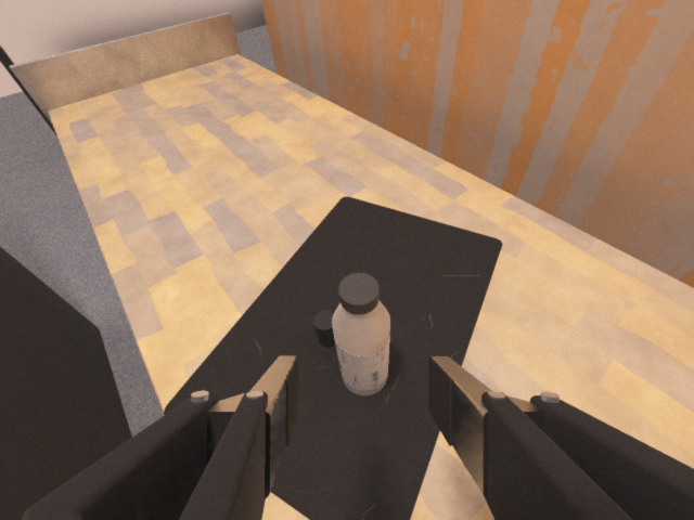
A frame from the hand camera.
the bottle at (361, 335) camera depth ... 26.4 centimetres.
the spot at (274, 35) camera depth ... 112.1 centimetres.
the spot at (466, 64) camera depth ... 63.6 centimetres.
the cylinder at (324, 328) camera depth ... 35.8 centimetres.
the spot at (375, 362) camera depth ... 29.5 centimetres.
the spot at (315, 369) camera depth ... 37.0 centimetres.
